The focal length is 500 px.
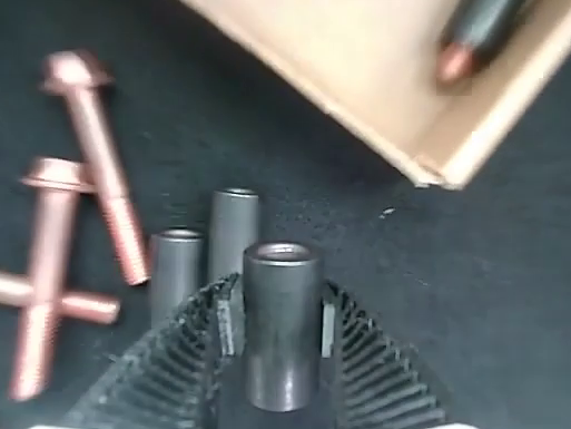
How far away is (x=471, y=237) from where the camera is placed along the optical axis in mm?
180

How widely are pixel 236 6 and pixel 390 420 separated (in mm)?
135

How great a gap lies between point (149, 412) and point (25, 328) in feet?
0.363

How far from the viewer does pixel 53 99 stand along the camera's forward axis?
0.564ft

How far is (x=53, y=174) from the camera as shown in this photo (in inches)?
6.75

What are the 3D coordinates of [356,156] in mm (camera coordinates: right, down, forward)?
(25, -20, 175)

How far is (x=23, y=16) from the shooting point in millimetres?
167

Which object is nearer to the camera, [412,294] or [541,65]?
[541,65]

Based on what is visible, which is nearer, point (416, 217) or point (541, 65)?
point (541, 65)

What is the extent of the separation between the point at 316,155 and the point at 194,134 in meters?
0.043

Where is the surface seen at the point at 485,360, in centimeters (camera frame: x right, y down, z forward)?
(7.4, 5.4, 18.8)

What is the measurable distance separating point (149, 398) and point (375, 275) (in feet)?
0.358

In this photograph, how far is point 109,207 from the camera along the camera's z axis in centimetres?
17.1

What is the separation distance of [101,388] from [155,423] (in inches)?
0.51

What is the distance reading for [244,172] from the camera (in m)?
0.176

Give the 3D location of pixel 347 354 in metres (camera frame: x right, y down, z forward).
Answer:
(0.013, 0.029, 0.103)

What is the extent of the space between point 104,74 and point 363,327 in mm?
120

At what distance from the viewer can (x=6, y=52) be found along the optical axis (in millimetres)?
169

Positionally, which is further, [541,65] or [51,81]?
[51,81]

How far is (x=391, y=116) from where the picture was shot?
0.563 ft

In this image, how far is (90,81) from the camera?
0.537 feet
